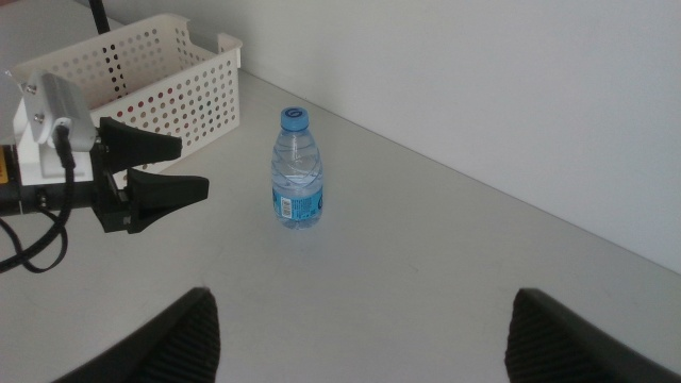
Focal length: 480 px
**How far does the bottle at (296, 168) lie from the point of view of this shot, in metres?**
0.57 metres

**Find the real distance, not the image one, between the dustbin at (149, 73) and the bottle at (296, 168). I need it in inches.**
16 inches

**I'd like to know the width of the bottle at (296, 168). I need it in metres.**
0.06 metres

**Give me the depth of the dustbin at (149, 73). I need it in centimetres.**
83 centimetres

